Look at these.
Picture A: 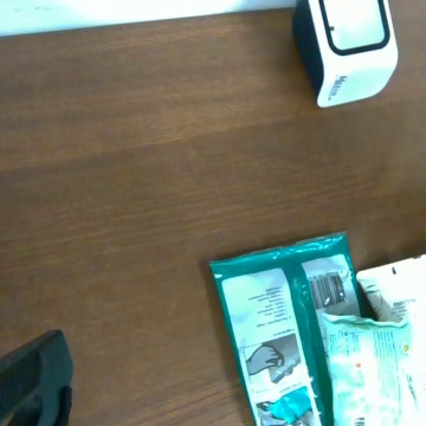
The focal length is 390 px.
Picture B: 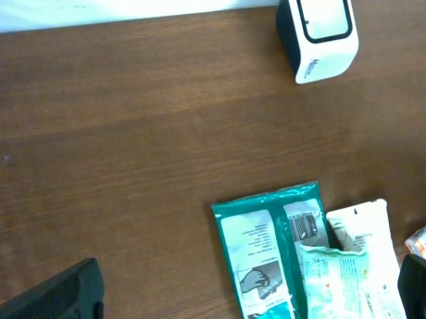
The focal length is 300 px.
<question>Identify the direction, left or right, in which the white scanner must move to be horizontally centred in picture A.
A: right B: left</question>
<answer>B</answer>
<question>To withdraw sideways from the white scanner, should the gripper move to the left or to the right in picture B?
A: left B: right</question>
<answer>A</answer>
